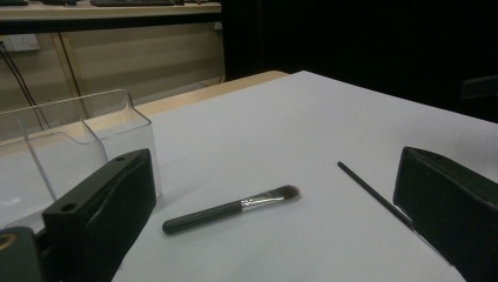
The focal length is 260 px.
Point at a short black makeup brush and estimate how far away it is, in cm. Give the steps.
Location: (231, 208)
Edges: (162, 229), (297, 189)
Apparent span = √((297 - 162)² + (229 - 189)²) = 141 px
Real span ≈ 14.0 cm
Distance from the camera = focal length · real span / apparent span = 260 · 14.0 / 141 = 25.8 cm
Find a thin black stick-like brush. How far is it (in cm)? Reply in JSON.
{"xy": [371, 194], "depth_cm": 28.2}
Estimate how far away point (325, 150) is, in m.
0.355
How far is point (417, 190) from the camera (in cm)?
8.1
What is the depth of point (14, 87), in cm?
108.1
